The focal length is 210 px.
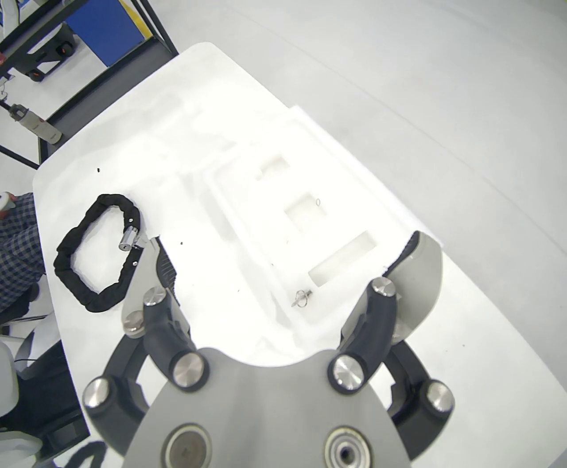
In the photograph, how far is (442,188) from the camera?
33.14 inches

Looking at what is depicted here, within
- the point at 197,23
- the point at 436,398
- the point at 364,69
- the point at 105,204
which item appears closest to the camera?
the point at 436,398

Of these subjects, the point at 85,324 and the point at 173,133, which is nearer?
the point at 85,324

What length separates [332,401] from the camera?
0.172 ft

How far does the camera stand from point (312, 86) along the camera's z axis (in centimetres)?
112.7

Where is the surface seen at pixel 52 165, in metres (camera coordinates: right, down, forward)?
(-0.577, -0.155, 0.508)

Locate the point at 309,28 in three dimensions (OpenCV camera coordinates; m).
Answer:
(0.208, -1.259, 1.280)

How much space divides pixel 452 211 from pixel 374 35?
111.6 centimetres

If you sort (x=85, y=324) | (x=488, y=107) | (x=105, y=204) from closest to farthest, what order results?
(x=85, y=324) < (x=105, y=204) < (x=488, y=107)

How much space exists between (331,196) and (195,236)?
0.236 m

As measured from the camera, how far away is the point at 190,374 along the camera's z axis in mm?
56

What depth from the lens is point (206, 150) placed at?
41.5 cm

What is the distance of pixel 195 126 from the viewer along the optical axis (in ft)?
1.445

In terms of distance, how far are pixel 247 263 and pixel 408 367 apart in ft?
0.899

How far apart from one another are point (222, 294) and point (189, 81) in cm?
49.3

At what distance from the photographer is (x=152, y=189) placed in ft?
1.359

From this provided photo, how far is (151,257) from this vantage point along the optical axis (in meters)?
0.104

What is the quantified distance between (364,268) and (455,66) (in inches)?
55.32

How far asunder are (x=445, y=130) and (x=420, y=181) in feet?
0.974

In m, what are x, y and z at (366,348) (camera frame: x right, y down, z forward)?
(0.029, 0.039, 0.066)

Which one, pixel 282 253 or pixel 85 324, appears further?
pixel 85 324

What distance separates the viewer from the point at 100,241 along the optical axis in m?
0.403

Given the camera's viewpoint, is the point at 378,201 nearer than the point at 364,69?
Yes
